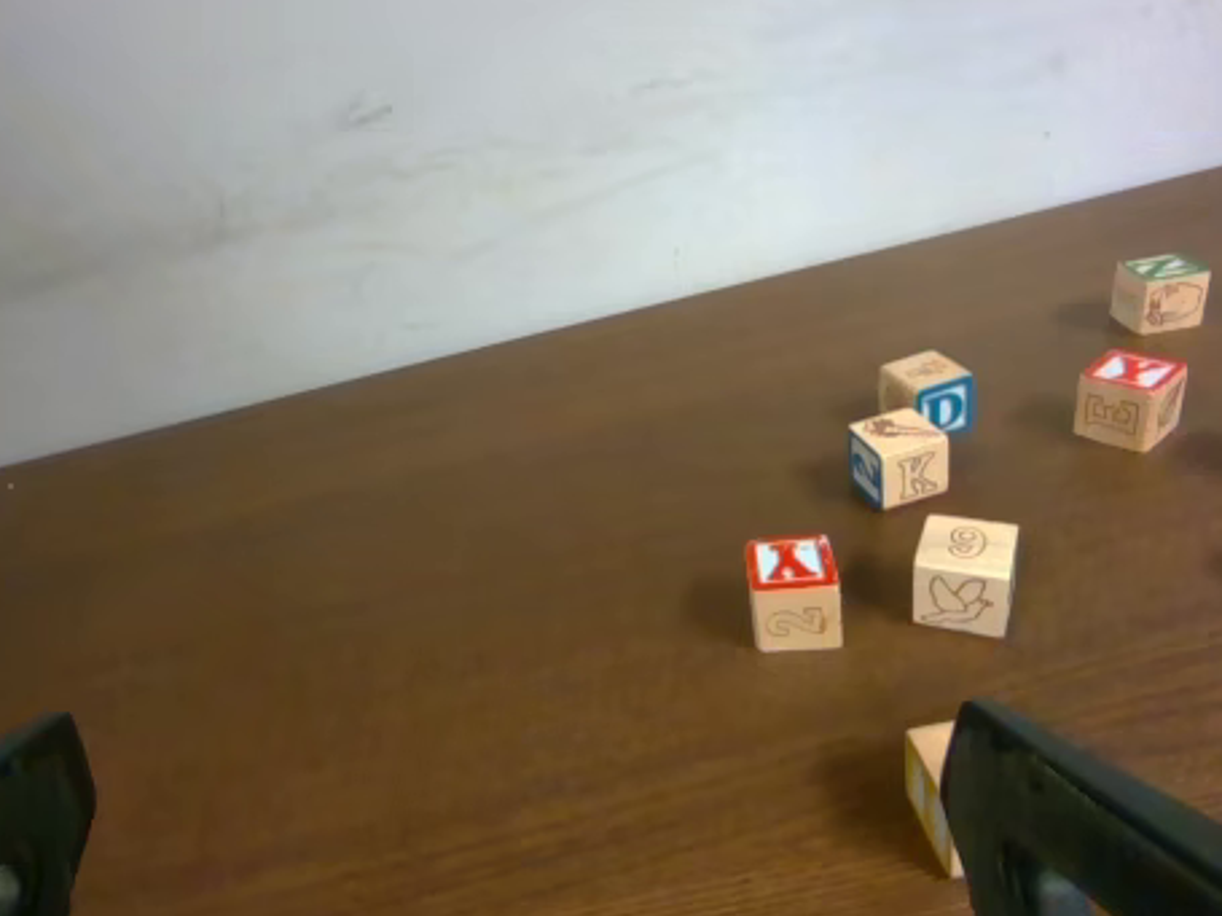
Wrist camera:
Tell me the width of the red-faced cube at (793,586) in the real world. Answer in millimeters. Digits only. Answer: 31
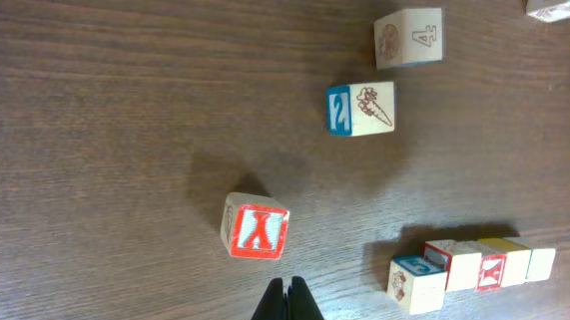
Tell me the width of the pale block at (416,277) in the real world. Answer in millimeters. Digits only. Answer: 39
